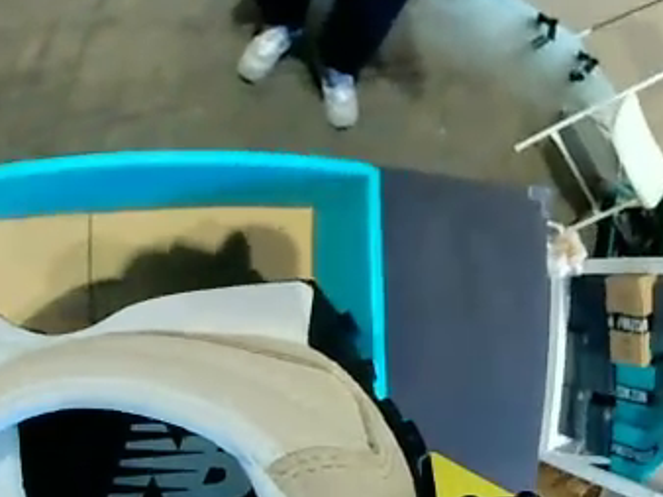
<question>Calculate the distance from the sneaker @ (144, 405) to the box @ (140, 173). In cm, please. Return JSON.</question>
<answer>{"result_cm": 20.4}</answer>
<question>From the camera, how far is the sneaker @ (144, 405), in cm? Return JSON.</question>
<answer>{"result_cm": 7.4}</answer>
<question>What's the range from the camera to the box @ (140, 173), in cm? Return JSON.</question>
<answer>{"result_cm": 24.1}</answer>
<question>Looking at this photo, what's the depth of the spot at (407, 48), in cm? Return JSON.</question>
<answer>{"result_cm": 137.0}</answer>
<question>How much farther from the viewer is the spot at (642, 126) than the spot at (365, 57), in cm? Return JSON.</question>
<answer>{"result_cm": 17.6}</answer>
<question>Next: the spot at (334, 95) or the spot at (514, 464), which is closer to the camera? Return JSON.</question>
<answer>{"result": "spot at (514, 464)"}</answer>
